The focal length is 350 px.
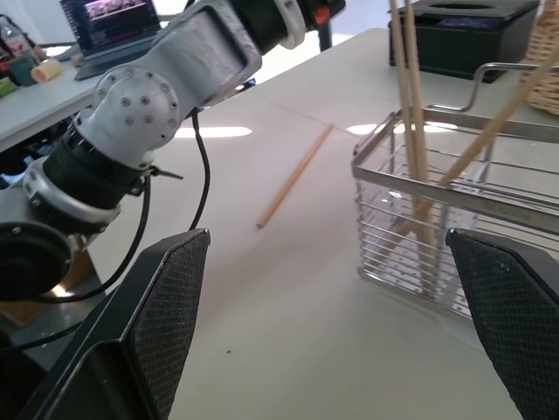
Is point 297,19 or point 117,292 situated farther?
point 297,19

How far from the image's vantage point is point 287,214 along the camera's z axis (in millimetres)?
402

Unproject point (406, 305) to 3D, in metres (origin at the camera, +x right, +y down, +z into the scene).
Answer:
(0.111, 0.081, 0.291)

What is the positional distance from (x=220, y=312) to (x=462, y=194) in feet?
0.75

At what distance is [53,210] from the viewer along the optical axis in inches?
8.79

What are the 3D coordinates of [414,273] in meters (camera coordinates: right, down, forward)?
(0.116, 0.053, 0.287)

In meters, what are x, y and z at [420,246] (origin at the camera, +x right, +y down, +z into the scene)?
(0.107, 0.027, 0.254)

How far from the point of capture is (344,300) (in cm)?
30.6

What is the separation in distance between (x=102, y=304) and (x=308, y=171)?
0.41 meters

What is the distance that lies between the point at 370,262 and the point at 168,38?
232 millimetres

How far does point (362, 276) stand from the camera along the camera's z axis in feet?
1.04

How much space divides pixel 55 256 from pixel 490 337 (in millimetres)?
239

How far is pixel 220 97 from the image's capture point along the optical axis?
0.762 ft

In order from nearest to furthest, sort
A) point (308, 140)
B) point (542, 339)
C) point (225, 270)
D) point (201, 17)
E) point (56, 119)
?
1. point (542, 339)
2. point (201, 17)
3. point (225, 270)
4. point (308, 140)
5. point (56, 119)

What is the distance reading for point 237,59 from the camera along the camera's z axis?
0.23 meters

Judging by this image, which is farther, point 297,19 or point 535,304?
point 297,19

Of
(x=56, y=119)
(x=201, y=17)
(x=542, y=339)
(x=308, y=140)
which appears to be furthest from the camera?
(x=56, y=119)

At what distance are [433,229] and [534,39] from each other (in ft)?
1.23

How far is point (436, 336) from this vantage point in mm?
268

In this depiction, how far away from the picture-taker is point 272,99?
2.118 feet

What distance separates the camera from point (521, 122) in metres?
0.22

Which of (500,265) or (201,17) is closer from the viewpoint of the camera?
(500,265)
